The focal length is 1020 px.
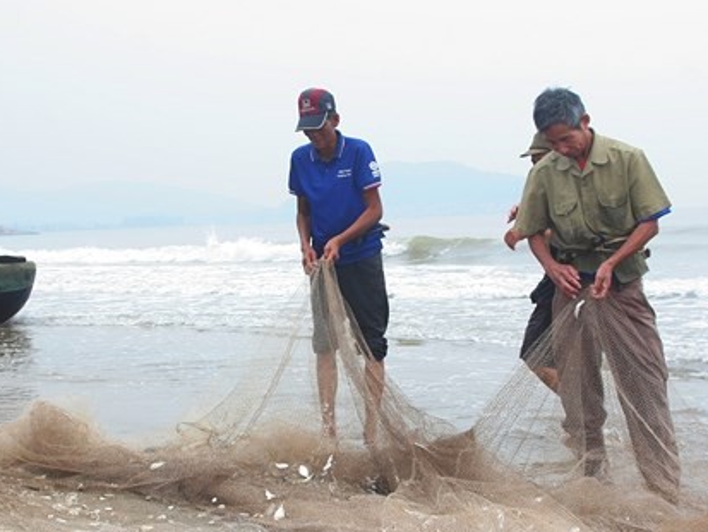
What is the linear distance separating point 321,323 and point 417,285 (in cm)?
1417

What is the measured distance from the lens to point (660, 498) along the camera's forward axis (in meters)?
3.57

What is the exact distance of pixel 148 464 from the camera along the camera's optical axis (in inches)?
169

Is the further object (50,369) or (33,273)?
(33,273)

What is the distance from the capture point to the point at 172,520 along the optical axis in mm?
3802

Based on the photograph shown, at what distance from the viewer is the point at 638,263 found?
394 cm

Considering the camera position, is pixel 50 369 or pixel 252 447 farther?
pixel 50 369

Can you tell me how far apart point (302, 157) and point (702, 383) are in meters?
4.18

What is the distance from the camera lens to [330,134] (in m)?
4.73

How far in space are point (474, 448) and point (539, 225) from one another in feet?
3.04

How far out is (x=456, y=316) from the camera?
13.0m

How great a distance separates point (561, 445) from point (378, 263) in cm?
132

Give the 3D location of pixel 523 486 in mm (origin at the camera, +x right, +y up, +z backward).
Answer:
(607, -788, -3629)

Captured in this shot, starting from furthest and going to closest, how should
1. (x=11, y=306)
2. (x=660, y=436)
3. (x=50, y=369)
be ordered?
(x=11, y=306) > (x=50, y=369) > (x=660, y=436)

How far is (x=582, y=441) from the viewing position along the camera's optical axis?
3.89 metres

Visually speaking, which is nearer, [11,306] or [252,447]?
[252,447]

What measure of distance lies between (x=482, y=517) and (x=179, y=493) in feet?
4.95

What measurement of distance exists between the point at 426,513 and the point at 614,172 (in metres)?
1.48

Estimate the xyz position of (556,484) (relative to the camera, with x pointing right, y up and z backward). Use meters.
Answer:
(0.75, -0.81, -3.75)

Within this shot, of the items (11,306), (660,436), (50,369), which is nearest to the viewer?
(660,436)

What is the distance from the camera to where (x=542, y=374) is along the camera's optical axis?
4022 mm

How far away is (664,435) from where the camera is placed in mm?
3760

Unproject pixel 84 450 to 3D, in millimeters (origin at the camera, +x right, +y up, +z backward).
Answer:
(-1172, -803, -4405)
